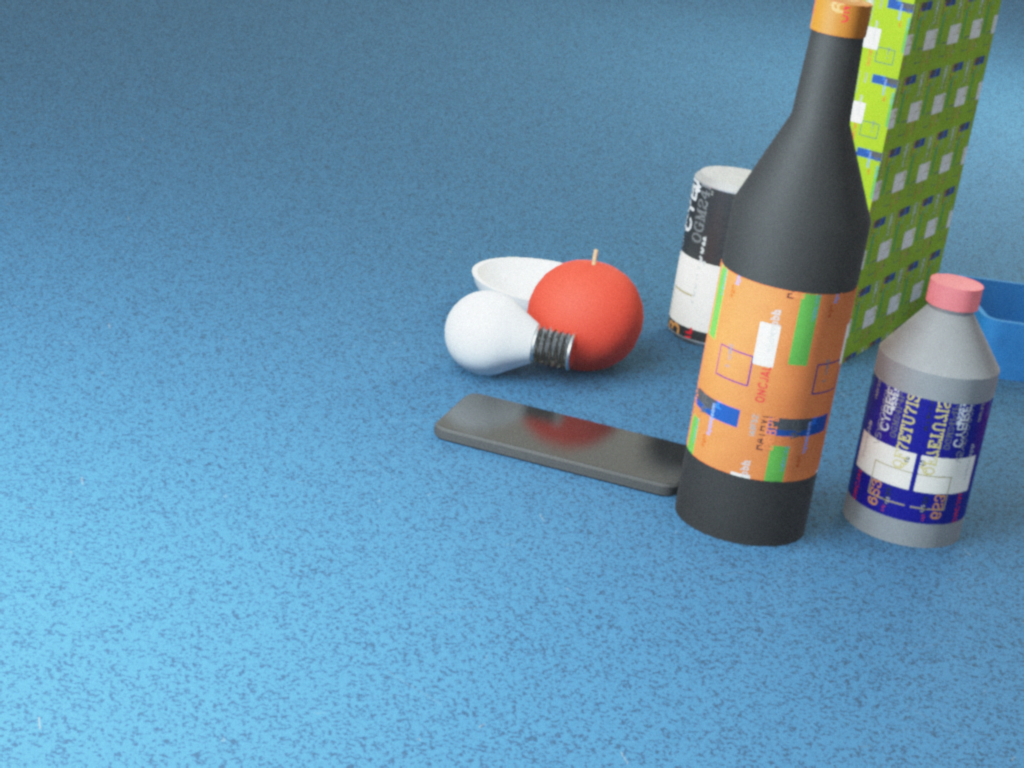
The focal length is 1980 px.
How far into the scene is the phone located at x=564, y=443, counting from the camera? Report lengths in m. Use a full sentence.
The phone located at x=564, y=443 appears at a camera distance of 1.19 m.
how far past the bottle located at x=782, y=307 is the spot at pixel x=706, y=189, depth-wise
Report lengths in m. Use a full sentence.
The depth gap between the bottle located at x=782, y=307 and the farther spot at pixel x=706, y=189 is 0.34 m.
Give me the depth of the bulb located at x=503, y=336. Report lengths in m. Use a full sentence.
Along the camera's viewing axis, the bulb located at x=503, y=336 is 1.28 m out.
Which one is closer to the lens, the spot at pixel x=665, y=552 or the spot at pixel x=98, y=309, in this image? Use a full sentence.
Checking the spot at pixel x=665, y=552 against the spot at pixel x=98, y=309, the one with less depth is the spot at pixel x=665, y=552.
How far into the scene is the spot at pixel x=645, y=218, counting from the camera? Report lengths in m. Use a full sentence.
The distance between the lens and the spot at pixel x=645, y=218 is 1.76 m.
